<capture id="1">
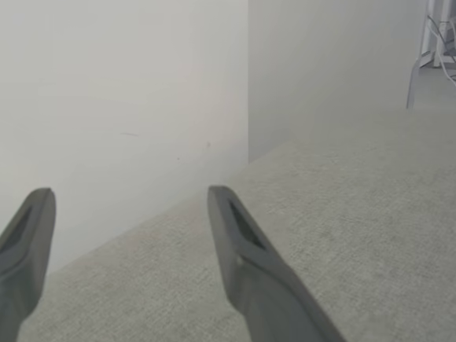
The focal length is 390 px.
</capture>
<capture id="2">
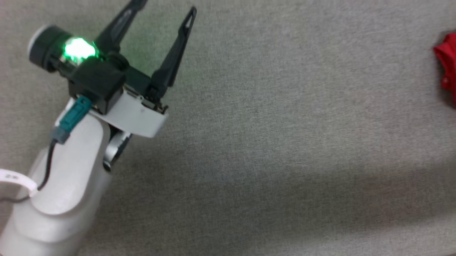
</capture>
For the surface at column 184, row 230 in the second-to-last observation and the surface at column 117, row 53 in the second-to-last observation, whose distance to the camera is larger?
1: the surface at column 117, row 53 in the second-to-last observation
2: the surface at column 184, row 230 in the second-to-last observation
1
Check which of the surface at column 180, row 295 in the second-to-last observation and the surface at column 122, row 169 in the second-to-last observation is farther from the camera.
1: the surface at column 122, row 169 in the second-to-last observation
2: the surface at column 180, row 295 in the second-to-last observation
1
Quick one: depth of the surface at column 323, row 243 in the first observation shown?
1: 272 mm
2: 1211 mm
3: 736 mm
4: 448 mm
1
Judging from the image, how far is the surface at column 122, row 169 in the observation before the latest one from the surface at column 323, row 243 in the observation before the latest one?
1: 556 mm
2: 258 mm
2
